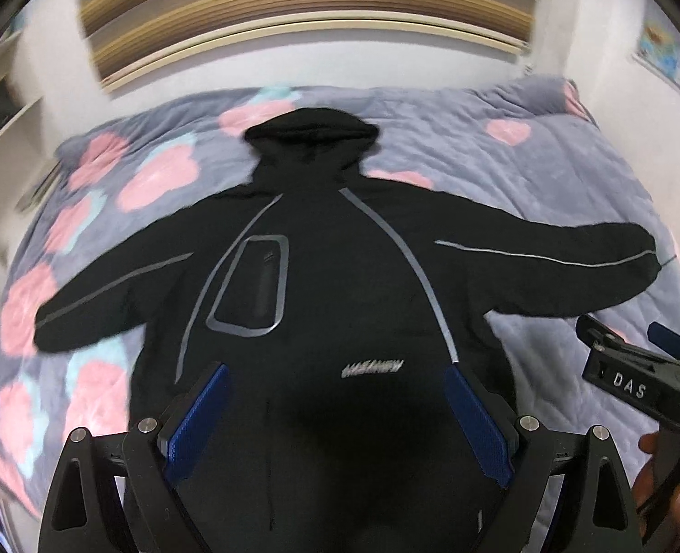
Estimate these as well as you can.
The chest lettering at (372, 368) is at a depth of 31.4 cm.
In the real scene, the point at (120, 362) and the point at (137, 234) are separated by 24.5 cm, point to point.
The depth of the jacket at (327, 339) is 33.8 cm.
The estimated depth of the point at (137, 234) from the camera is 43.4 cm.
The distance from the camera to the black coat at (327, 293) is 37.2 cm.
